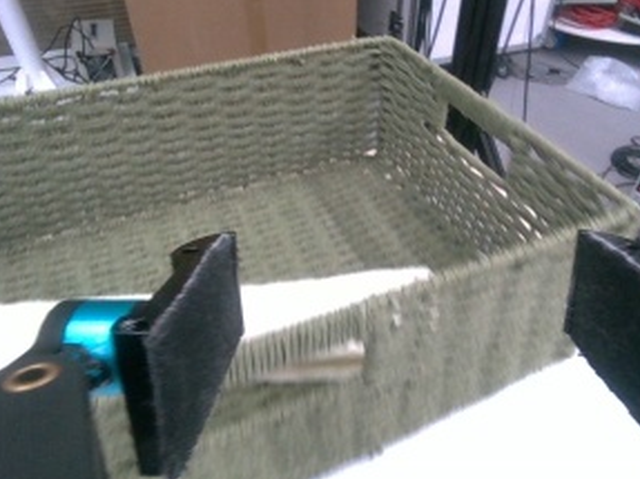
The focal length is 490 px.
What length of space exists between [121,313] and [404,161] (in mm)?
384

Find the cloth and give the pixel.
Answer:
[328, 297]

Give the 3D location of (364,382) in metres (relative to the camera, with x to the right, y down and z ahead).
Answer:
(0.021, 0.066, 0.222)

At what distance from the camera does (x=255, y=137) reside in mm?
413

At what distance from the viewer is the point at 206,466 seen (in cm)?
20.9

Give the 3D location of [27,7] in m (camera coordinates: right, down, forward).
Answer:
(-1.096, -0.874, 1.905)

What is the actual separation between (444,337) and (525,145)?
0.136 meters

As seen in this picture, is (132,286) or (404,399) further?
(132,286)

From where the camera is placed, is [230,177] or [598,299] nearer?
[598,299]

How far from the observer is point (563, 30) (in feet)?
7.487

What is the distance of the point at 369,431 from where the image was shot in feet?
0.821

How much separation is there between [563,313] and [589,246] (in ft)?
0.629

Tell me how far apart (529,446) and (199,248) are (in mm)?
251

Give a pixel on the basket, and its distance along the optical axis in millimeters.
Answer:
(273, 145), 426 millimeters

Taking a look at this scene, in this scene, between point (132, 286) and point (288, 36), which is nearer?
point (132, 286)

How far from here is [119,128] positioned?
1.195 feet

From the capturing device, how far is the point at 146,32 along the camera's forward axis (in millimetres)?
1525

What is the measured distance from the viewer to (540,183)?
11.06 inches

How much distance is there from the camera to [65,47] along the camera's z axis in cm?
193.9
